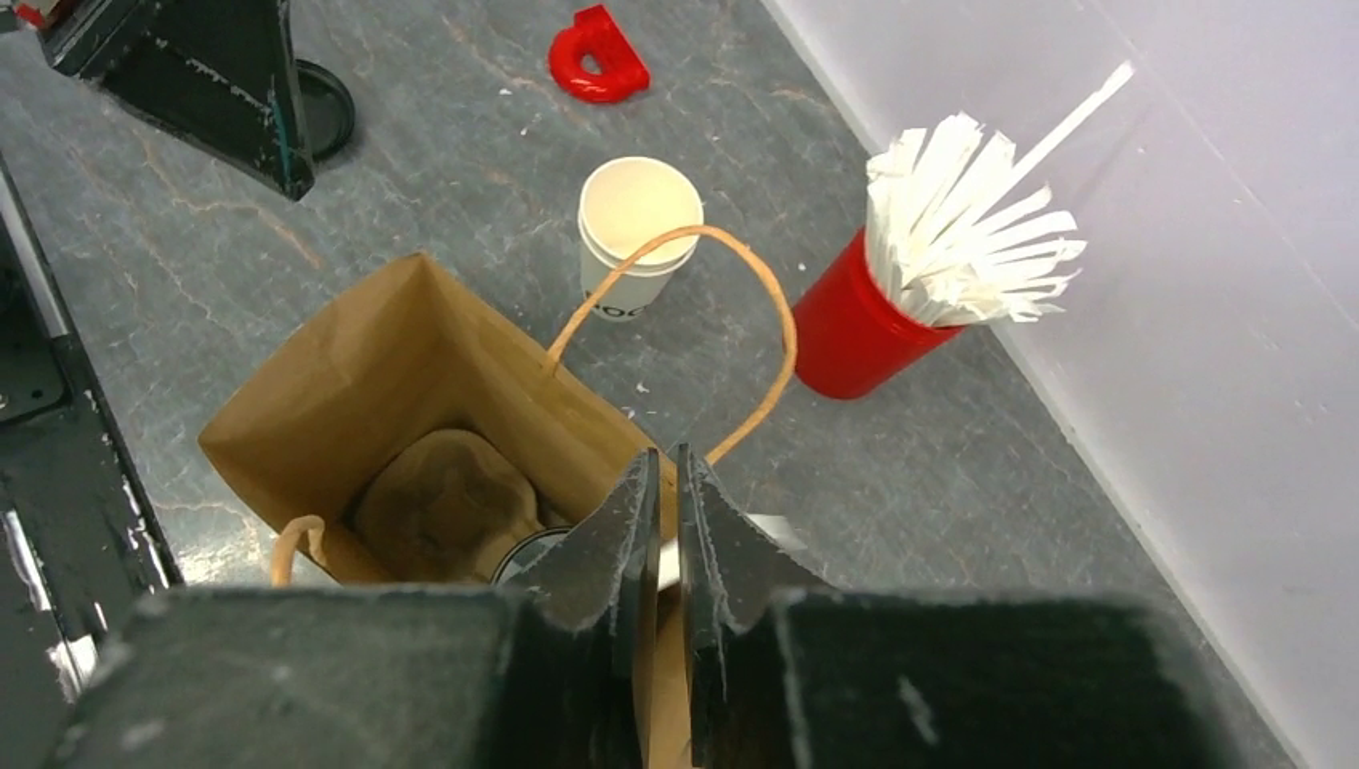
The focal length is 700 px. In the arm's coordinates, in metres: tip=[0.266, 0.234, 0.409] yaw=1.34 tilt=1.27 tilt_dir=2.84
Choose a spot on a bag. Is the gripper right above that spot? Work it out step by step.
Bag: at (407, 364)
Spot straight below the gripper: (543, 602)
Offset right in the image ≈ -0.087 m
Offset up in the image ≈ 0.100 m
Image right, in the arm's axes = (cos(yaw), sin(yaw)) = (cos(1.34), sin(1.34)) = (0.229, 0.973)
Image up, in the arm's axes = (-sin(yaw), cos(yaw)) = (-0.973, 0.229)
Move = offset right × image right + offset up × image up = -0.087 × (0.229, 0.973) + 0.100 × (-0.973, 0.229) = (-0.117, -0.062) m
Target = tip + move = (0.266, 0.234) + (-0.117, -0.062) = (0.149, 0.172) m
Length of the move = √((-0.117)² + (-0.062)²) = 0.132 m
Lined up (within 0.02 m)? 0.132 ≥ 0.02, so no
